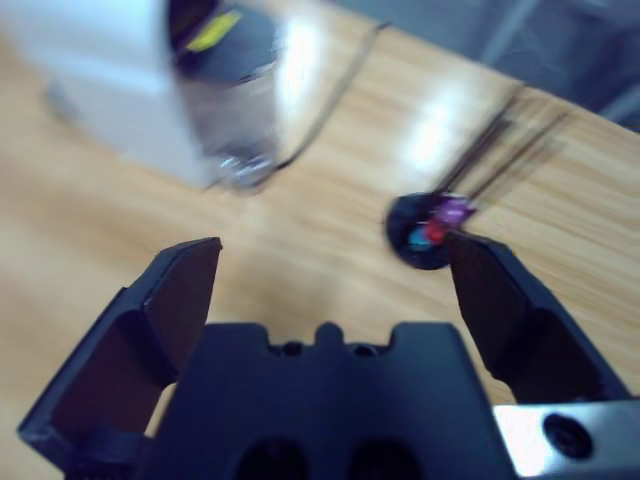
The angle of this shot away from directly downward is 23 deg.
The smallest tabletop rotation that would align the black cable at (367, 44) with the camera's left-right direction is 61 deg.
